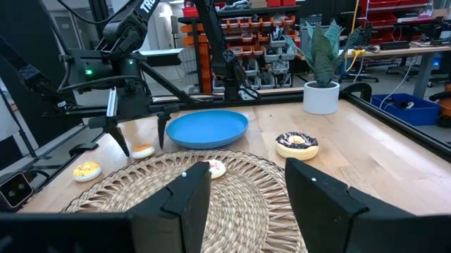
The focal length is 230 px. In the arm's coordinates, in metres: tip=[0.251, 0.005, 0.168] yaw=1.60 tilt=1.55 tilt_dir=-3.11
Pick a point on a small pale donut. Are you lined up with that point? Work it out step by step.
Small pale donut: pixel (297, 144)
Going straight down, the gripper lands: below the image
Offset right in the image: about 0.105 m
Offset up in the image: about 0.293 m
Image right, in the arm's axes = (cos(yaw), sin(yaw)) = (cos(1.60), sin(1.60)) = (-0.029, 1.000)
Image up, in the arm's axes = (-sin(yaw), cos(yaw)) = (-1.000, -0.029)
Move = offset right * image right + offset up * image up = 0.105 * (-0.029, 1.000) + 0.293 * (-1.000, -0.029) = (-0.296, 0.097) m
Target = tip + move = (0.251, 0.005) + (-0.296, 0.097) = (-0.045, 0.102) m
Distance to move = sqrt((-0.296)^2 + 0.097^2) = 0.311 m
Lined up (within 0.02 m)? 0.311 >= 0.02, so no
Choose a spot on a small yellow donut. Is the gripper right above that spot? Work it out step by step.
Small yellow donut: pixel (143, 151)
Going straight down, the gripper lands: below the image
Offset right in the image: about -0.210 m
Offset up in the image: about 0.348 m
Image right, in the arm's axes = (cos(yaw), sin(yaw)) = (cos(1.60), sin(1.60)) = (-0.029, 1.000)
Image up, in the arm's axes = (-sin(yaw), cos(yaw)) = (-1.000, -0.029)
Move = offset right * image right + offset up * image up = -0.210 * (-0.029, 1.000) + 0.348 * (-1.000, -0.029) = (-0.342, -0.220) m
Target = tip + move = (0.251, 0.005) + (-0.342, -0.220) = (-0.091, -0.215) m
Distance to move = sqrt((-0.342)^2 + (-0.220)^2) = 0.407 m
Lined up (within 0.02 m)? 0.407 >= 0.02, so no
